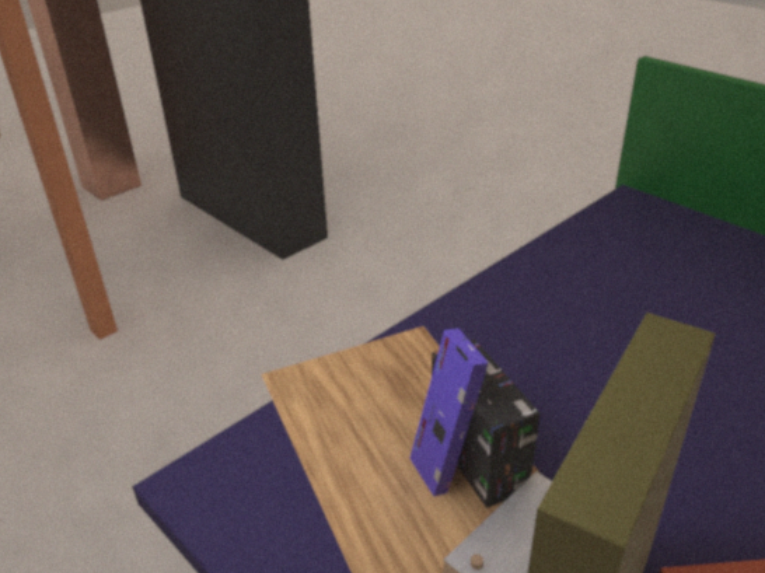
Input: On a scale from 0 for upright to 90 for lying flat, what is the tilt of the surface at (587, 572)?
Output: 0°
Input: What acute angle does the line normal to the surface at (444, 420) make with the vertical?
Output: 77°
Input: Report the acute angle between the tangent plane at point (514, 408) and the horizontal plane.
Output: 0°
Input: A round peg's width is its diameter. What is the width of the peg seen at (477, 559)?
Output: 10 mm
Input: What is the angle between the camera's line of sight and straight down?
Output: 55°
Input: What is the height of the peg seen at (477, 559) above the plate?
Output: 6 mm
